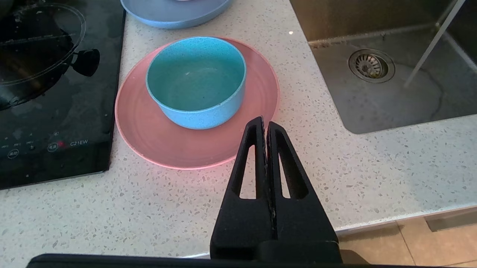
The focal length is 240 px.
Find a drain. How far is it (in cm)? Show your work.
Position in the image: (371, 64)
Opposite edges: (349, 66), (394, 66)
Apparent size = 394 − 349 = 45 px
True size ≈ 10.4 cm
Depth = focal length × true size ÷ apparent size = 240 × 10.4 ÷ 45 = 55.5 cm
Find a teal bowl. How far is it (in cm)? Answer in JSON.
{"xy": [196, 75], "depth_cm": 27.3}
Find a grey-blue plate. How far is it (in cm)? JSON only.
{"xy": [168, 14], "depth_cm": 34.5}
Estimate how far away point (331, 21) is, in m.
0.532
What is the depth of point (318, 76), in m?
0.298
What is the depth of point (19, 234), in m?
0.216
